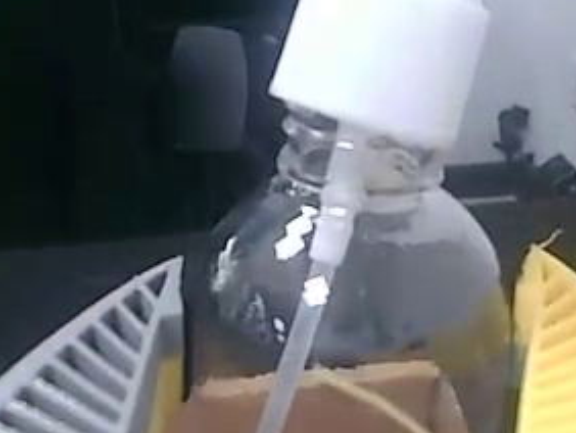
pixel (152, 393) camera distance (cm): 11.3
depth to pixel (25, 68) (cm): 49.3
distance between pixel (380, 111) and pixel (25, 68) (cm): 41.4
pixel (487, 311) camera range (cm): 11.5
3D dist pixel (152, 393) to pixel (64, 411) (cm): 1.3
pixel (64, 411) camera distance (cm): 10.2
estimated depth of pixel (489, 348) (cm): 11.6
